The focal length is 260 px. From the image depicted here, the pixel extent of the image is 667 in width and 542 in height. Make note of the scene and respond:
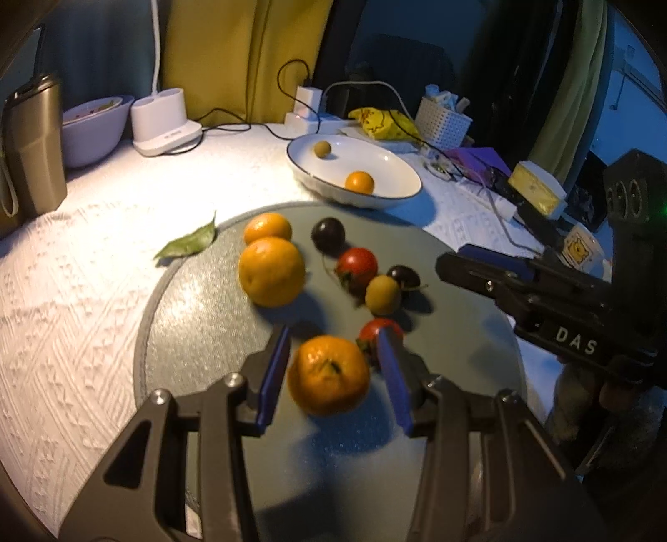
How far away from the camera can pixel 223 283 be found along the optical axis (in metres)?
0.17

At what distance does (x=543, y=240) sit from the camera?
36.6 centimetres

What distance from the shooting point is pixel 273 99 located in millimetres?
385

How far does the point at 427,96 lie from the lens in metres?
0.45

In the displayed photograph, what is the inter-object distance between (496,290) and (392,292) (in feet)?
0.24

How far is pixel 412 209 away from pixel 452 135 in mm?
325

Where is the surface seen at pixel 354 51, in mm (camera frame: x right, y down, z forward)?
(56, -518, 442)

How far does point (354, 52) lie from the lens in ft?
1.45

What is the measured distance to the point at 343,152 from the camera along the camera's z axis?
14.01 inches

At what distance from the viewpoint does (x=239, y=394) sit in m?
0.07

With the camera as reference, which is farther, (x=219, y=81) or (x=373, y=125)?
(x=373, y=125)

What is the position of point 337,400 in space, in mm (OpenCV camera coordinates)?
(3, 62, 109)

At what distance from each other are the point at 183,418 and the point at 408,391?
0.07 metres

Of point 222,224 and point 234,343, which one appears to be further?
point 222,224

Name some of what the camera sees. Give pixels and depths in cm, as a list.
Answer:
- orange (328,374): 11.1 cm
- round mat (200,334): 14.0 cm

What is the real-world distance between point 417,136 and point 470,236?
0.878ft

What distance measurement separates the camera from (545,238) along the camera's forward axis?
0.36 metres

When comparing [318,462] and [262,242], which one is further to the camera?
[262,242]
